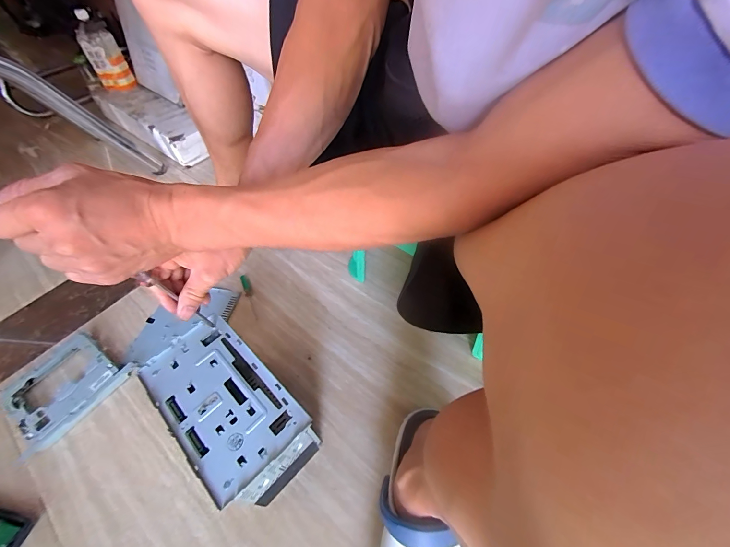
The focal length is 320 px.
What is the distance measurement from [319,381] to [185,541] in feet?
0.840

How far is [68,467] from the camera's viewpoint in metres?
0.488

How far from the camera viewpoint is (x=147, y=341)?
2.013 feet

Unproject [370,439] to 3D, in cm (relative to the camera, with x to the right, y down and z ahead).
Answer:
(0.8, 24.5, 47.8)

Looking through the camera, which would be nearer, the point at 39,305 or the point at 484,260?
the point at 484,260

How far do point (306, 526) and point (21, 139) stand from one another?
61.53 inches

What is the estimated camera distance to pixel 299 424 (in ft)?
1.159

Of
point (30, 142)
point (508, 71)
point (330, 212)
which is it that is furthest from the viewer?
point (30, 142)

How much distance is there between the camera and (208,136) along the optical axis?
0.524 metres

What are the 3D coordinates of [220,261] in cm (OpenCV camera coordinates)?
(-15.6, -1.2, 35.3)

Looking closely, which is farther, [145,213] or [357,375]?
[357,375]

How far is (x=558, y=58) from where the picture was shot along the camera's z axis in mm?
146

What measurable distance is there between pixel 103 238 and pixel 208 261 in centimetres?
10.9

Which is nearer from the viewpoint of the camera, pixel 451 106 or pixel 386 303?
pixel 451 106

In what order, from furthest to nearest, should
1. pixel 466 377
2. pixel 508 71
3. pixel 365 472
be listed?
pixel 466 377
pixel 365 472
pixel 508 71

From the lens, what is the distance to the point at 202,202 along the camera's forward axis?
0.260m

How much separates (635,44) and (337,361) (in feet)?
1.713

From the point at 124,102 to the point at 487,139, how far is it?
4.151 feet

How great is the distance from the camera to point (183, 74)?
1.492ft

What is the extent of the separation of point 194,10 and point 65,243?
1.068 feet

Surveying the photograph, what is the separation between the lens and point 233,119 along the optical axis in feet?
1.686

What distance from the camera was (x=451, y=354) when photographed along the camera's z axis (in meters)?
0.550

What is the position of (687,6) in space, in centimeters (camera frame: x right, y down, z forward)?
(10.5, -8.7, 10.3)
